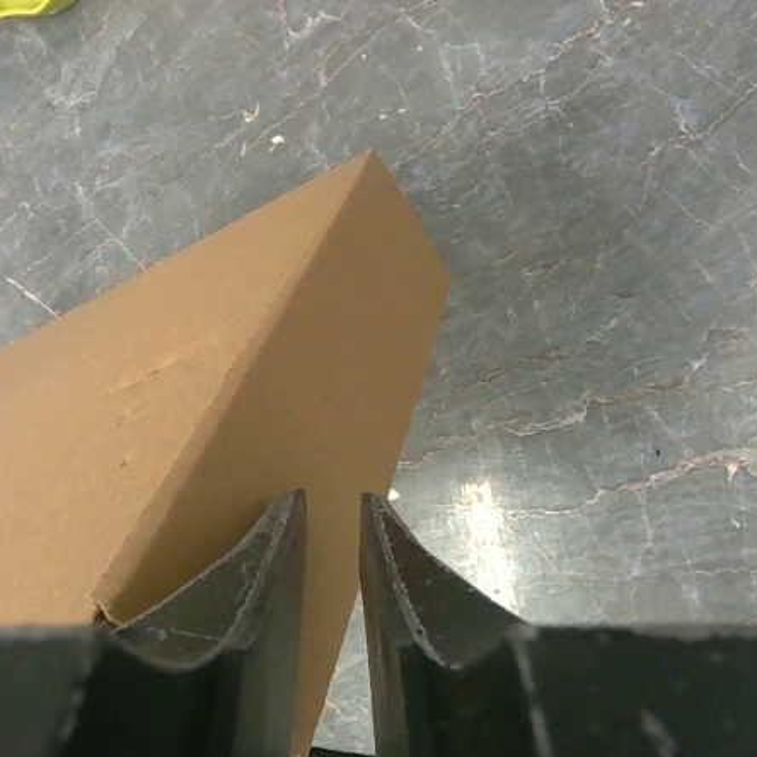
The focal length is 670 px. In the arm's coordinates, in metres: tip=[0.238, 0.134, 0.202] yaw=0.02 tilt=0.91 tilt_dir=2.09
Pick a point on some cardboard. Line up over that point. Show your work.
Cardboard: at (115, 450)
Spot straight below the gripper: (545, 419)
Offset right in the image ≈ -0.057 m
Offset up in the image ≈ 0.008 m, after correcting for the viewing angle (in raw pixels, the point is below the landing spot)
Image right, in the arm's axes = (cos(yaw), sin(yaw)) = (cos(0.02), sin(0.02)) = (1.000, 0.020)
Image up, in the arm's axes = (-sin(yaw), cos(yaw)) = (-0.020, 1.000)
Move = offset right × image right + offset up × image up = -0.057 × (1.000, 0.020) + 0.008 × (-0.020, 1.000) = (-0.057, 0.007) m
Target = tip + move = (0.238, 0.134) + (-0.057, 0.007) = (0.181, 0.141) m
Length of the move = √((-0.057)² + 0.007²) = 0.057 m
Lined up before moving (within 0.02 m)? 0.057 ≥ 0.02, so no
